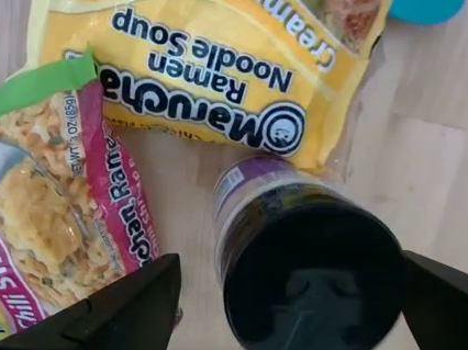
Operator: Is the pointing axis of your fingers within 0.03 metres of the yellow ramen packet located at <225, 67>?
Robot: no
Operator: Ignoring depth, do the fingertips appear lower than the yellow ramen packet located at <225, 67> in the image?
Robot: Yes.
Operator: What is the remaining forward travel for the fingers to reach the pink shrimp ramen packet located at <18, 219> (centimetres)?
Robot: Something like 2.9 centimetres.
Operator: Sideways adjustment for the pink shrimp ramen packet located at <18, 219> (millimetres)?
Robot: Maybe 100 millimetres left.
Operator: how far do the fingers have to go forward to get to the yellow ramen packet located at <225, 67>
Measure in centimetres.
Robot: 5.5 centimetres along the approach axis.
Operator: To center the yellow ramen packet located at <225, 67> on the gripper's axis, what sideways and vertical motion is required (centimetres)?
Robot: Move 2.0 centimetres left and 5.7 centimetres up.
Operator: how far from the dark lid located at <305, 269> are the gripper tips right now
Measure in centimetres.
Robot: 2.3 centimetres, roughly.
